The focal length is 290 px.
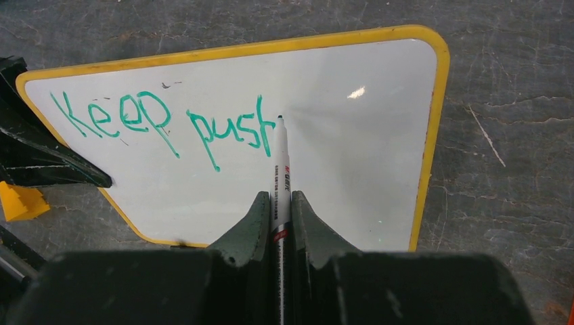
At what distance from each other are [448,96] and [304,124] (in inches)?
7.57

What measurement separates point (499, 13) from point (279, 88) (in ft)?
0.877

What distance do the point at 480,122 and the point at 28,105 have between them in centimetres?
40.3

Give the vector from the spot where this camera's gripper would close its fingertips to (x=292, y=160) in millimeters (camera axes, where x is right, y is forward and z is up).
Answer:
(6, 62, 19)

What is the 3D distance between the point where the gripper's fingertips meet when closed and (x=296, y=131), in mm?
59

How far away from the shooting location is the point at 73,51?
42.3 cm

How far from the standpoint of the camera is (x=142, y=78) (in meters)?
0.191

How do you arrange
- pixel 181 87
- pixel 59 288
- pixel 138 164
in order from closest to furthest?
pixel 59 288 < pixel 181 87 < pixel 138 164

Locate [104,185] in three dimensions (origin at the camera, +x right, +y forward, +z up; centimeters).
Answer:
(-17.1, 27.3, -2.0)

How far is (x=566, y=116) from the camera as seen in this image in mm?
270

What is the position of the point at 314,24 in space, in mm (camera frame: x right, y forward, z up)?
(33, 336, 161)

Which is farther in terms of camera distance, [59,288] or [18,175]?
[18,175]

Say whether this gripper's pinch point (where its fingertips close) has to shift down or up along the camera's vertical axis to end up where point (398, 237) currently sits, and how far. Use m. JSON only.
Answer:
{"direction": "down", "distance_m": 0.045}

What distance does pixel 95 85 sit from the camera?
203 mm

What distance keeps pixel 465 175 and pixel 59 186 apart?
51.5 cm

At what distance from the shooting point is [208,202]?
0.870ft

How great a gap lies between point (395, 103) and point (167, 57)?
13.8 centimetres

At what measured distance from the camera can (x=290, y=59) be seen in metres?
0.162

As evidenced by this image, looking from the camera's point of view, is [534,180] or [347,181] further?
[534,180]

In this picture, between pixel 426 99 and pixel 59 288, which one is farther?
pixel 426 99

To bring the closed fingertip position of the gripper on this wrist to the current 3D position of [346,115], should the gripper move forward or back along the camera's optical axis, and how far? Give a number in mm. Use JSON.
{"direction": "forward", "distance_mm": 29}

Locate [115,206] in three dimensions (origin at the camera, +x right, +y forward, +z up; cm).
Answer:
(-17.6, 30.0, -4.4)

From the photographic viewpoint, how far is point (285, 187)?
13.4 centimetres

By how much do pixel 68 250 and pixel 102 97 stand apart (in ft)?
1.002

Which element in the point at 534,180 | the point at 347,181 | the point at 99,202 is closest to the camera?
the point at 347,181

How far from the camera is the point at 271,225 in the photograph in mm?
117

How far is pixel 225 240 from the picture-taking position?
0.086 metres
